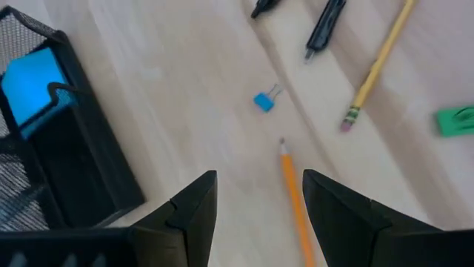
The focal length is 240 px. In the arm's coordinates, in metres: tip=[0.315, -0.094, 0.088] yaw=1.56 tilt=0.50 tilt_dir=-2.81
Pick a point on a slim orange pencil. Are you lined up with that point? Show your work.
Slim orange pencil: at (286, 162)
Where the gripper would land: (272, 172)
Error right in the picture ≈ 0.013 m
Error up in the picture ≈ 0.008 m
Picture right, in the arm's axes = (cos(yaw), sin(yaw)) = (cos(1.56), sin(1.56)) = (0.011, 1.000)
Picture up, in the arm's axes = (-sin(yaw), cos(yaw)) = (-1.000, 0.011)
Move = error right × picture right + error up × picture up = 0.013 × (0.011, 1.000) + 0.008 × (-1.000, 0.011) = (-0.008, 0.013) m
New position = tip + move = (0.315, -0.094) + (-0.008, 0.013) = (0.307, -0.081) m
Length of the move = √((-0.008)² + 0.013²) = 0.015 m
Lined up (within 0.02 m)? 0.015 < 0.02, so yes
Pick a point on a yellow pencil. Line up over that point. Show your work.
Yellow pencil: at (367, 86)
Where the gripper would land: (272, 172)
Error right in the picture ≈ 0.076 m
Error up in the picture ≈ 0.067 m
Picture right, in the arm's axes = (cos(yaw), sin(yaw)) = (cos(1.56), sin(1.56)) = (0.011, 1.000)
Picture up, in the arm's axes = (-sin(yaw), cos(yaw)) = (-1.000, 0.011)
Move = error right × picture right + error up × picture up = 0.076 × (0.011, 1.000) + 0.067 × (-1.000, 0.011) = (-0.066, 0.077) m
New position = tip + move = (0.315, -0.094) + (-0.066, 0.077) = (0.249, -0.017) m
Length of the move = √((-0.066)² + 0.077²) = 0.101 m
Lined up before the move (within 0.02 m)? 0.101 ≥ 0.02, so no
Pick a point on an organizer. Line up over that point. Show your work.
Organizer: at (69, 188)
Where the gripper would land: (272, 172)
Error right in the picture ≈ -0.185 m
Error up in the picture ≈ -0.015 m
Picture right, in the arm's axes = (cos(yaw), sin(yaw)) = (cos(1.56), sin(1.56)) = (0.011, 1.000)
Picture up, in the arm's axes = (-sin(yaw), cos(yaw)) = (-1.000, 0.011)
Move = error right × picture right + error up × picture up = -0.185 × (0.011, 1.000) + (-0.015) × (-1.000, 0.011) = (0.013, -0.185) m
New position = tip + move = (0.315, -0.094) + (0.013, -0.185) = (0.328, -0.279) m
Length of the move = √(0.013² + (-0.185)²) = 0.185 m
Lined up before the move (within 0.02 m)? 0.185 ≥ 0.02, so no
